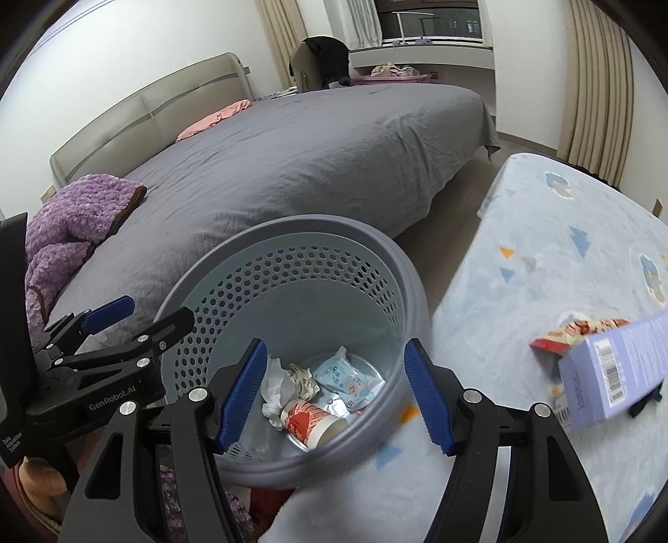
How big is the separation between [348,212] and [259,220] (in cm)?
17.9

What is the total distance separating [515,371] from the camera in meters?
0.138

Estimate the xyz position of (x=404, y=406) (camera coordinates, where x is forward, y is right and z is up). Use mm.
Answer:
(138, 41, -72)

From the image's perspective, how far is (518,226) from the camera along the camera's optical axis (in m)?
0.224

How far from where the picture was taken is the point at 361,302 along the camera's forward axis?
0.314m

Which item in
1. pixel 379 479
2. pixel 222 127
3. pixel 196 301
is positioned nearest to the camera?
pixel 379 479

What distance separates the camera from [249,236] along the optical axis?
287 mm

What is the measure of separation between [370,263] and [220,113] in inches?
80.88

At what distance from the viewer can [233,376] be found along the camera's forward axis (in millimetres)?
87

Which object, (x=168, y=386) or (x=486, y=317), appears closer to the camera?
(x=486, y=317)

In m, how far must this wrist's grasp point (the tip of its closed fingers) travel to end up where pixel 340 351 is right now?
0.302

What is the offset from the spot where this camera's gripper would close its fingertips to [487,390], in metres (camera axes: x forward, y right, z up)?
(0.008, 0.099, -0.032)

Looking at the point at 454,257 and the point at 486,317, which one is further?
the point at 454,257

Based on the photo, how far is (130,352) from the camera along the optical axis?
9.8 cm

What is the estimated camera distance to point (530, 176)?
0.286 meters

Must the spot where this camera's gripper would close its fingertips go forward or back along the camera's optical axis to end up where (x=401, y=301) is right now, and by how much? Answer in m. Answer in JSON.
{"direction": "forward", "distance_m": 0.058}

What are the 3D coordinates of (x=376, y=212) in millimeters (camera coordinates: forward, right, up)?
(523, 87, 154)

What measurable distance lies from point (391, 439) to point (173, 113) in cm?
238.0

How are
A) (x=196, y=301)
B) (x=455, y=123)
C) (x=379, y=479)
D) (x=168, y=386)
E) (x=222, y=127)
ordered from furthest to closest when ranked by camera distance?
(x=222, y=127), (x=455, y=123), (x=196, y=301), (x=168, y=386), (x=379, y=479)

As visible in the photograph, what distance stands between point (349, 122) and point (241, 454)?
2.039 ft

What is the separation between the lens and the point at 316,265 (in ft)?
1.031

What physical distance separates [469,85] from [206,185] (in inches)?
98.63

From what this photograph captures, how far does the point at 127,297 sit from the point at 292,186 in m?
0.292

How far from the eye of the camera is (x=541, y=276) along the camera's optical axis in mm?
179

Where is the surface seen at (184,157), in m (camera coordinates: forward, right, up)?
(0.791, -0.596, 0.505)

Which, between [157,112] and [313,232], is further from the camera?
[157,112]

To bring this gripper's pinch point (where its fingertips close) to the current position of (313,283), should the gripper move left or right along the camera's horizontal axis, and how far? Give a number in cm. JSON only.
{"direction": "left", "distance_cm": 3.0}
